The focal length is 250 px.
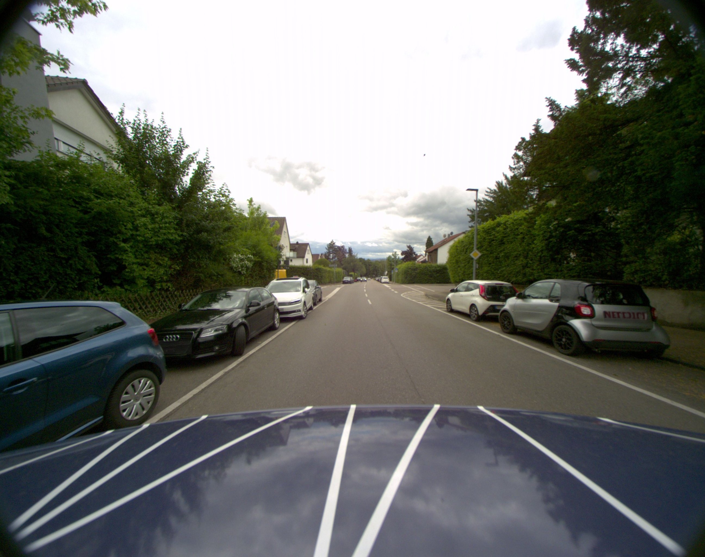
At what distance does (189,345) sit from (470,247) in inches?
687

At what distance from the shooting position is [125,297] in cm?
693

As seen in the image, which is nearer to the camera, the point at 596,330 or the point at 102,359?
the point at 102,359

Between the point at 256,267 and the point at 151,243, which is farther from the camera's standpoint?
the point at 256,267

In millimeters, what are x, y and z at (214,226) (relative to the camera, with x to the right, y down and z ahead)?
(-5184, -2026, 9194)

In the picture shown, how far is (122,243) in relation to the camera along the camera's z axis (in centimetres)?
641

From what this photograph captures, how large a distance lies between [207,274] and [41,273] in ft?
17.5

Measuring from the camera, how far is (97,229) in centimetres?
562

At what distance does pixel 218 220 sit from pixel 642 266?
14604 mm

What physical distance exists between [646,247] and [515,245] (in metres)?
5.41

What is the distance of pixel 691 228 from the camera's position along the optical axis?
620cm

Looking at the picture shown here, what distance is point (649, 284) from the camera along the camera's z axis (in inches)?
291

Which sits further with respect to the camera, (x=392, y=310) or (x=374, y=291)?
(x=374, y=291)

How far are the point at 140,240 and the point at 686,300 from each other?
14.7 meters

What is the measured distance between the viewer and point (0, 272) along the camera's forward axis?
167 inches

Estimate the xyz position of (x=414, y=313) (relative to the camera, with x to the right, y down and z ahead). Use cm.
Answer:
(277, 148, 1137)

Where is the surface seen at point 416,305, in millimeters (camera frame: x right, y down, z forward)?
(3740, 1436, 14680)

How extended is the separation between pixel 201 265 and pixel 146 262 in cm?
221

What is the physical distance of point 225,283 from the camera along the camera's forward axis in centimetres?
1135

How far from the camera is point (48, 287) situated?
492cm

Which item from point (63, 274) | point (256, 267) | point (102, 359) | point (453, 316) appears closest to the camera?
point (102, 359)

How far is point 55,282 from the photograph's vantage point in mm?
5024

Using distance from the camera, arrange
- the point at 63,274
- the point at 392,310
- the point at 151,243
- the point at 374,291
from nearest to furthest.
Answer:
the point at 63,274, the point at 151,243, the point at 392,310, the point at 374,291
